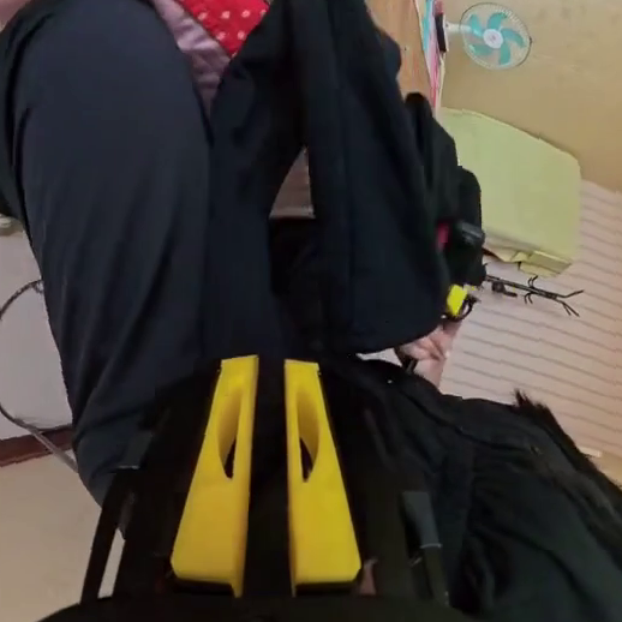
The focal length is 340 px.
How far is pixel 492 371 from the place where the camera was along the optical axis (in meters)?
2.449

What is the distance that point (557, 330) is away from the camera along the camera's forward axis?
2.307 m

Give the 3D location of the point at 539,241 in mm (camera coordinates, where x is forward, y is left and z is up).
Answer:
(2114, -1609, 535)

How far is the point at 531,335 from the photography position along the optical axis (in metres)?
2.371

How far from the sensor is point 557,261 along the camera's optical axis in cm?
215.4

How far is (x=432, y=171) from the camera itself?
0.725 meters

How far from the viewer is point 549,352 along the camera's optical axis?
2.315 meters

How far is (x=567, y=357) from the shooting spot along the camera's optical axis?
7.427 feet

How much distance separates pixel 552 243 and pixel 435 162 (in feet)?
6.500

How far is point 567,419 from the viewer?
7.209 feet

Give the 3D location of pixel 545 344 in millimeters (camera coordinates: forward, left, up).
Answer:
(2332, -1850, -187)

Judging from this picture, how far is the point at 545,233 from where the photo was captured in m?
2.098

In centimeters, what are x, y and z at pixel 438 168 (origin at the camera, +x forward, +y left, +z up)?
(76.2, -30.7, 34.5)
